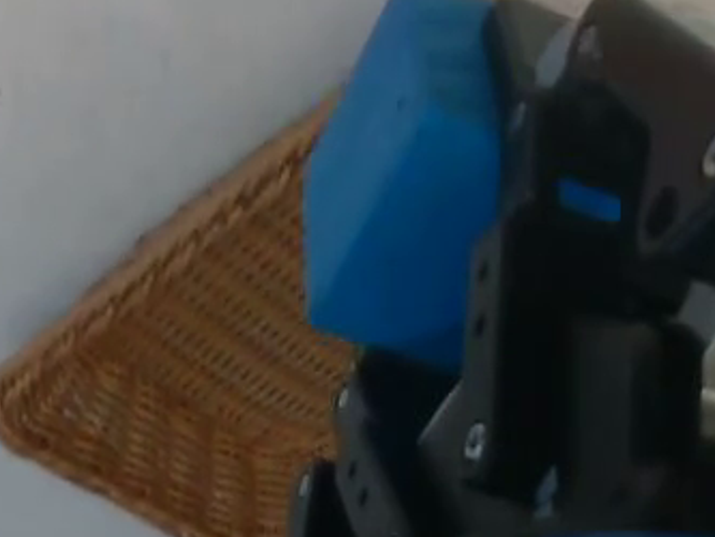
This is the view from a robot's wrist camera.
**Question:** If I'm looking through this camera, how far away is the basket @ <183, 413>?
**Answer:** It's about 59.7 cm away.

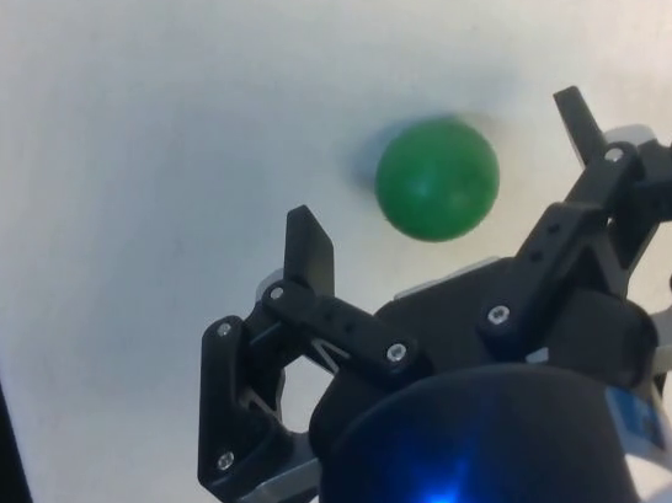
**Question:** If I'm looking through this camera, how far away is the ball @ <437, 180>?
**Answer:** It's about 24.7 cm away.

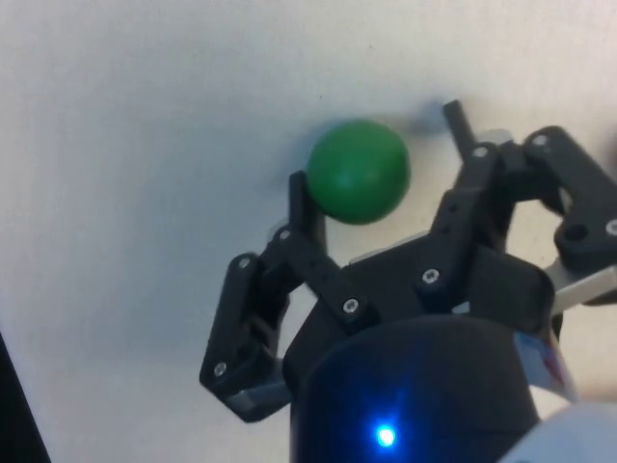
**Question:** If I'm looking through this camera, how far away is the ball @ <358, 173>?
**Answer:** It's about 22.0 cm away.

